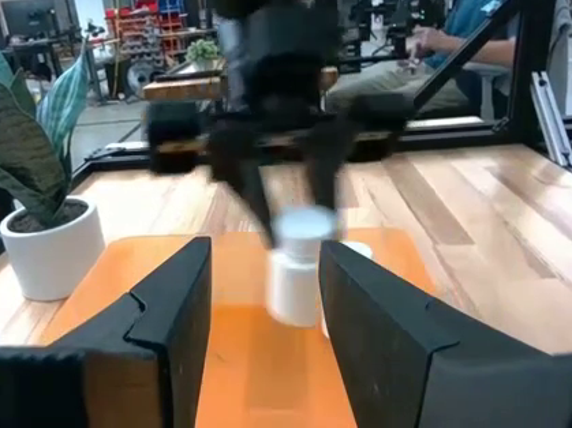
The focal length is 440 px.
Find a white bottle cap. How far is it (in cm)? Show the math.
Pixel: (305, 224)
Edge pixels: (275, 233), (335, 233)
Apparent size = 335 − 275 = 60 px
Actual size ≈ 3.7 cm
Distance = focal length × actual size / apparent size = 440 × 3.7 / 60 = 27.1 cm
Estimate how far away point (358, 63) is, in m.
2.127
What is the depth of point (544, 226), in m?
0.470
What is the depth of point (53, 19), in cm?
471.6
